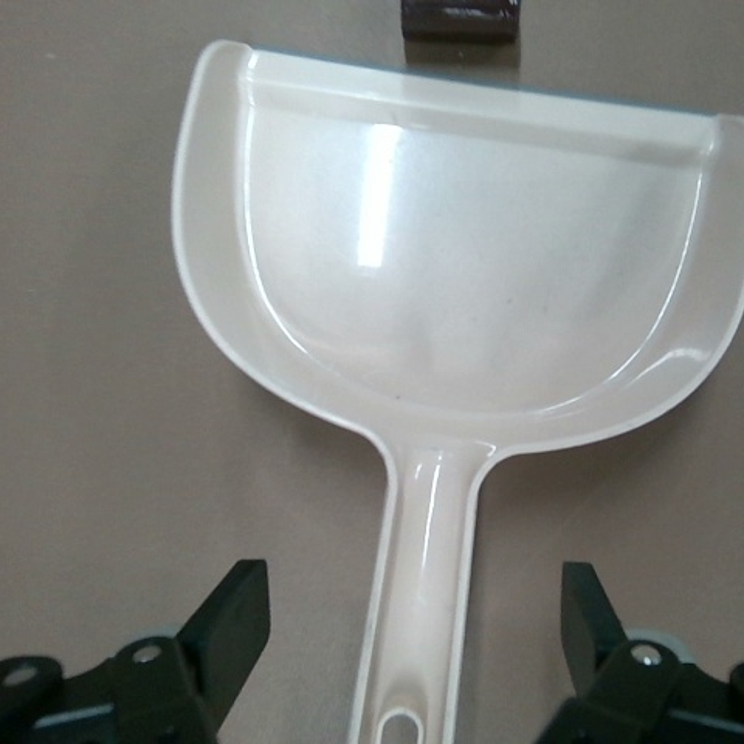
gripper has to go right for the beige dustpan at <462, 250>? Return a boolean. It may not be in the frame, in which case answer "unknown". True
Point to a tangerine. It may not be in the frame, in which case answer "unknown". unknown
